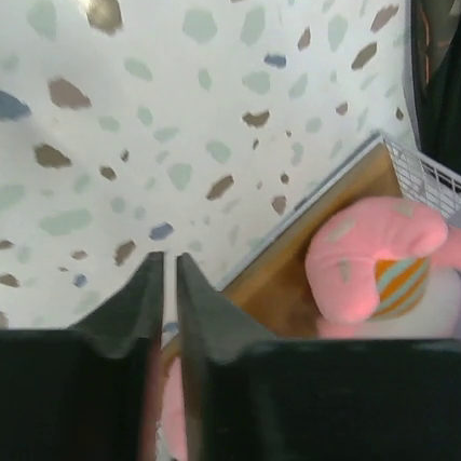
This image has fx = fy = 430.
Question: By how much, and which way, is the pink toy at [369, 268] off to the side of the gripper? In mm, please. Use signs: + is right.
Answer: 129

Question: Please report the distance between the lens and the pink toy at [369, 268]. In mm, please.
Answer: 273

